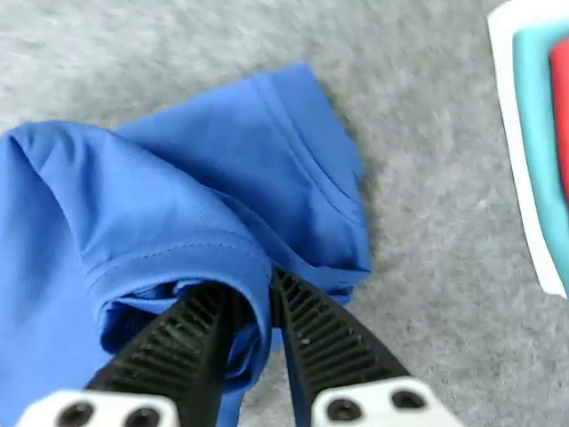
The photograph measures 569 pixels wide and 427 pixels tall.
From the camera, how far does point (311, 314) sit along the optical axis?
3.96 inches

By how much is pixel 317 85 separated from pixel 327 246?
0.236ft

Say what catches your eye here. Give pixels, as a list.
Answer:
- blue shirt [178, 196]

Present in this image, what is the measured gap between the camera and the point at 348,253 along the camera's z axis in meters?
0.18

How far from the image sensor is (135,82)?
0.18 metres

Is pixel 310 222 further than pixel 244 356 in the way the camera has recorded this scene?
Yes

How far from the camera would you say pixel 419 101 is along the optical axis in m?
0.18

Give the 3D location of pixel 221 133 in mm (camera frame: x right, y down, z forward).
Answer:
(-22, -32, 170)

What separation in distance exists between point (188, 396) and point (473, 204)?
0.532 feet

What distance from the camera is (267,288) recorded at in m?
0.12

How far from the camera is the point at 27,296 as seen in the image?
5.94 inches

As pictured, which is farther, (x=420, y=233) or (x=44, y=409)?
(x=420, y=233)

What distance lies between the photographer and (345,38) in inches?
7.12

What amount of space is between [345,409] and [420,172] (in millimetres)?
138

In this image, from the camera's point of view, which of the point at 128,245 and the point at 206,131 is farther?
the point at 206,131

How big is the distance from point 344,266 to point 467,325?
7.3 cm

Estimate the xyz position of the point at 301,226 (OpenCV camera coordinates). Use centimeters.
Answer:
(1.2, 0.8, 17.8)

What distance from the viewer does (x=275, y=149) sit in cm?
17.6
